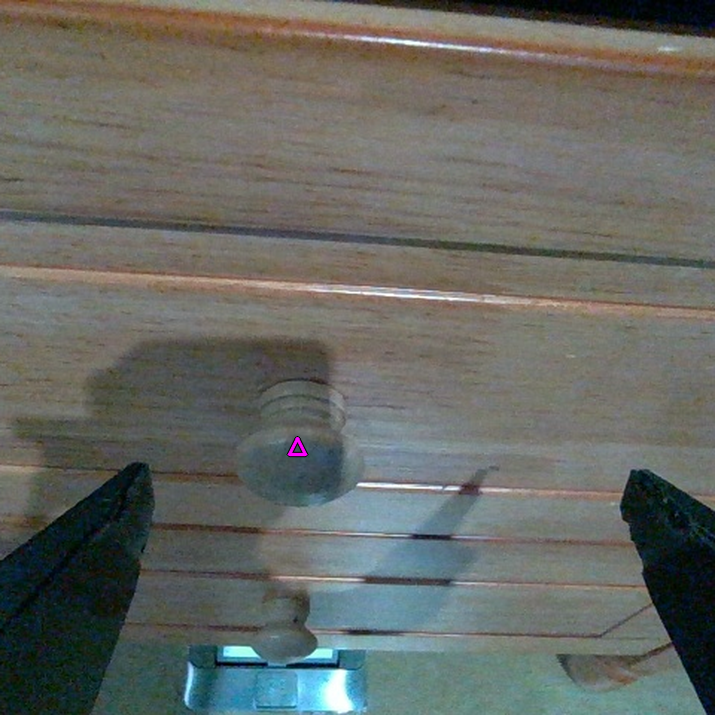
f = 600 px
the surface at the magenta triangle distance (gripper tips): 17 millimetres.
